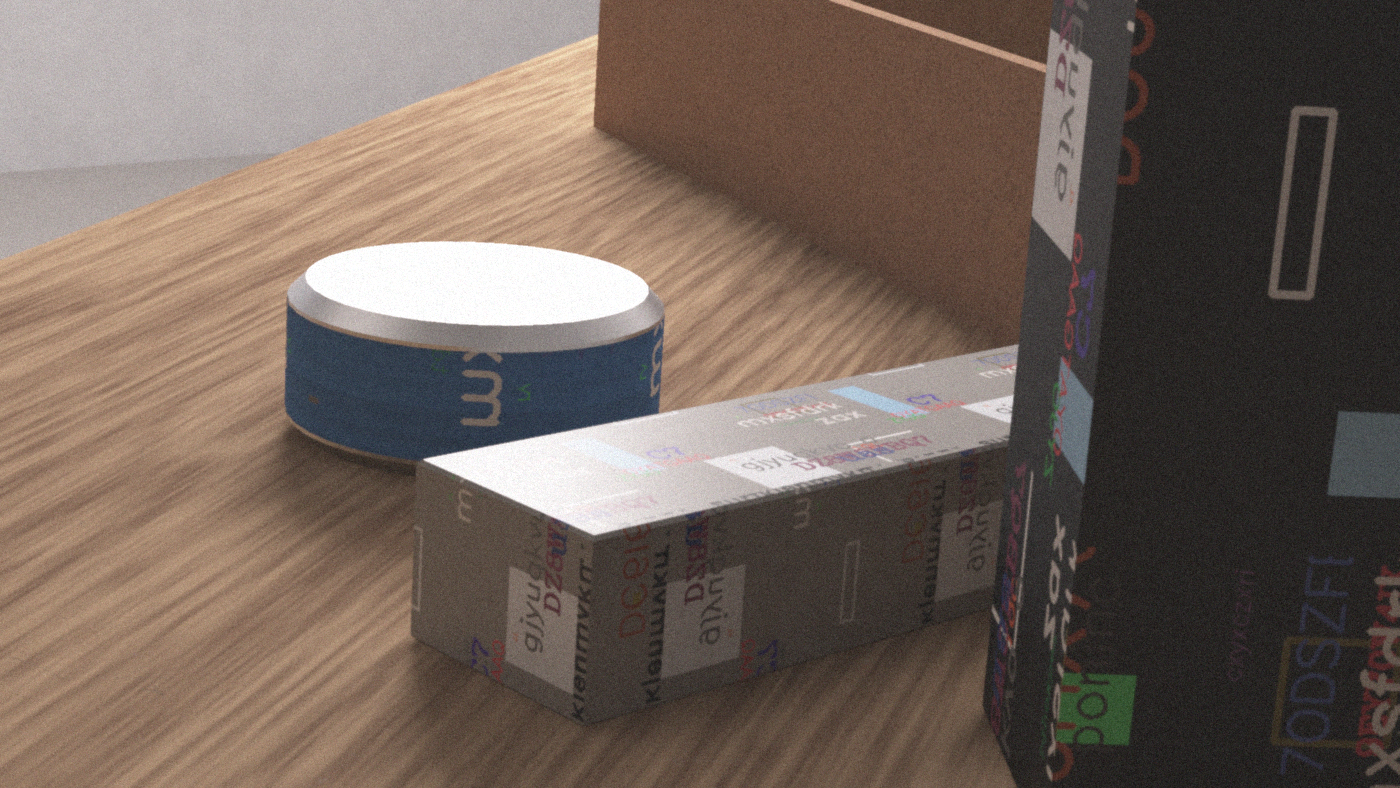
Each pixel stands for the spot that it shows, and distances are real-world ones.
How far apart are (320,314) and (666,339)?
0.143 m

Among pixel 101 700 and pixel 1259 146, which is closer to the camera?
pixel 1259 146

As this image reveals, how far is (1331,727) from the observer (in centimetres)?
39.9

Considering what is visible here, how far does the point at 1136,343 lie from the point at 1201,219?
0.066 ft

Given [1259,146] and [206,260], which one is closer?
[1259,146]

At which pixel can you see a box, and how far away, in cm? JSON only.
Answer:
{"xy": [716, 536], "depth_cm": 44.8}

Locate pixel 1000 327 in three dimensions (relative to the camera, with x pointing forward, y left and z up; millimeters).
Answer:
(707, -81, 18)

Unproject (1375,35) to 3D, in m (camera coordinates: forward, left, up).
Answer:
(0.369, -0.096, 0.051)

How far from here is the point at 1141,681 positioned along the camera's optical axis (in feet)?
1.296

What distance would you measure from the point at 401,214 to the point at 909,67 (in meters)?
0.170

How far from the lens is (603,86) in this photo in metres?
0.968

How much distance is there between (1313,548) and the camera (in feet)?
1.282

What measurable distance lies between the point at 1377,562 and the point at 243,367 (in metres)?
0.325

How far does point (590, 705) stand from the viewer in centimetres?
43.7

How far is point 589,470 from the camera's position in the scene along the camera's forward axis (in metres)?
0.462

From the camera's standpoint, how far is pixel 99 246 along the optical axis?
2.448 feet

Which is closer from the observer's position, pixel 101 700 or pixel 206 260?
pixel 101 700

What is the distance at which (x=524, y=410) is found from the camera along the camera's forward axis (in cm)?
55.5
